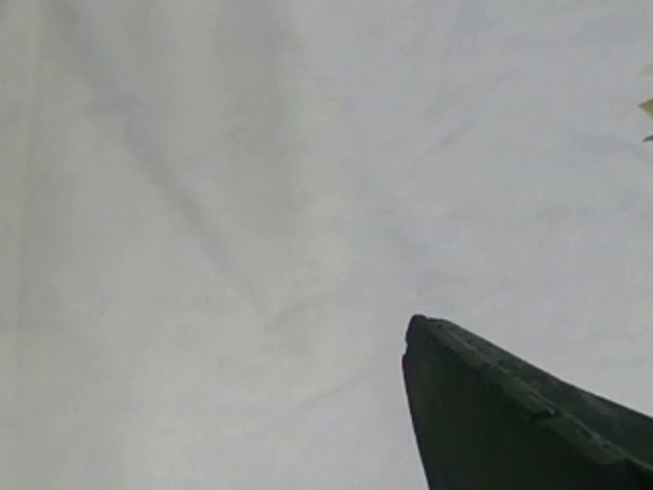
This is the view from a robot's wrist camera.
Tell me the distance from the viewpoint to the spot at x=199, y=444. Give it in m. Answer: 0.317
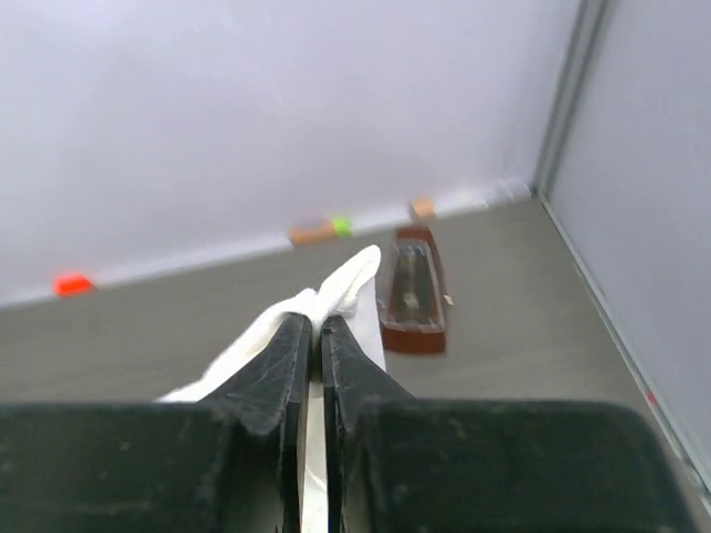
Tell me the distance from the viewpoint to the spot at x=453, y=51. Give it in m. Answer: 0.629
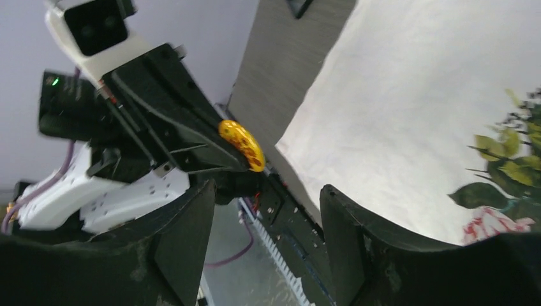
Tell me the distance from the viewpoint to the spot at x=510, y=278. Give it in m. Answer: 0.034
